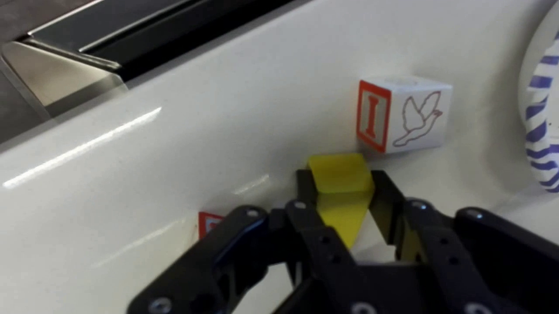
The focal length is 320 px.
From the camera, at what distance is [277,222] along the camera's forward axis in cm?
12.3

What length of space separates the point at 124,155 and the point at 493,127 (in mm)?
205

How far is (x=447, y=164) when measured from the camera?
0.644 ft

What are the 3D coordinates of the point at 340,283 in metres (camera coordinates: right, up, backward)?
(0.014, -0.030, -0.077)

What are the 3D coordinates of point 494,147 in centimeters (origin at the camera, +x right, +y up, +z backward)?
(13.2, 0.7, -20.0)

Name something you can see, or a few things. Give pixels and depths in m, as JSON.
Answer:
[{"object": "lettered block", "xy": [404, 115], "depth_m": 0.140}, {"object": "patterned dish", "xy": [540, 135], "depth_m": 0.157}]

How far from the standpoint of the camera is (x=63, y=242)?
0.156m

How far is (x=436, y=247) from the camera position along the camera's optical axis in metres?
0.094

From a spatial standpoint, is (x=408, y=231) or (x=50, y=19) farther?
(x=50, y=19)

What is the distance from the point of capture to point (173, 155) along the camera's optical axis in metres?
0.152

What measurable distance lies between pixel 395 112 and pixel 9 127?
194 mm

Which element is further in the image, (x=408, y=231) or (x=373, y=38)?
(x=373, y=38)

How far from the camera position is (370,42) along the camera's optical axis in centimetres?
15.4

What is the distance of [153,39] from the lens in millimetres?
171

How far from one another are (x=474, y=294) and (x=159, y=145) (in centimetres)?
13.1

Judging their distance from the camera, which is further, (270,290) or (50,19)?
(270,290)

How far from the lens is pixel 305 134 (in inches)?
6.48

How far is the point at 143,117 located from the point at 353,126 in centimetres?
10.3
